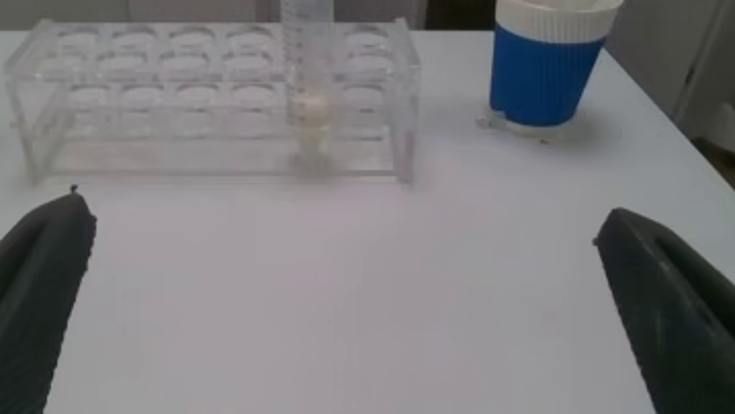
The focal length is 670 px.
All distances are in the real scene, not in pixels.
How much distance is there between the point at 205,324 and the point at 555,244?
7.69 inches

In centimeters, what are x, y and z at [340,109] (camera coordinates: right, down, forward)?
(-1.7, -5.7, 40.2)

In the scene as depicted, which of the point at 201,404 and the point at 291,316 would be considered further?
the point at 291,316

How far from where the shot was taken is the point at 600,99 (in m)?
0.529

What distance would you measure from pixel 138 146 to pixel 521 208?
0.244m

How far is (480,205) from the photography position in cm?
40.5

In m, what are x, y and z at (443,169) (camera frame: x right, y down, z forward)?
(0.047, -0.023, 0.435)

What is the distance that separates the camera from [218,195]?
1.293 feet

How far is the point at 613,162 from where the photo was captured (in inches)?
17.85

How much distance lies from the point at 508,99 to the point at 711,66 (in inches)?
54.85

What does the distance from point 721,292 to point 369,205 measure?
30.0 cm

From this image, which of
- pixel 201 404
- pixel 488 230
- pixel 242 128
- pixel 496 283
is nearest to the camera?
pixel 201 404

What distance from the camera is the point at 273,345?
0.988ft

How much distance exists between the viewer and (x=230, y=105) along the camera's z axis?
1.268ft

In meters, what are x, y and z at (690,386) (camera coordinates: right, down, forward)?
(0.046, 0.026, 0.098)

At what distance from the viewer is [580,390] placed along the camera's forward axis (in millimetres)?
295

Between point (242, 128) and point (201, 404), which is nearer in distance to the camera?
point (201, 404)

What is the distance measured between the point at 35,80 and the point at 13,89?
0.54 inches

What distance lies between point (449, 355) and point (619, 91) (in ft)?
1.054

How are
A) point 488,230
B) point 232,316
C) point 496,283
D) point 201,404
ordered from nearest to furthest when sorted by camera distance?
point 201,404 → point 232,316 → point 496,283 → point 488,230

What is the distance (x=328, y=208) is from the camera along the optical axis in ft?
1.286

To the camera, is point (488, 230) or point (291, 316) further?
point (488, 230)

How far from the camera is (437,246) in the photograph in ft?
1.209
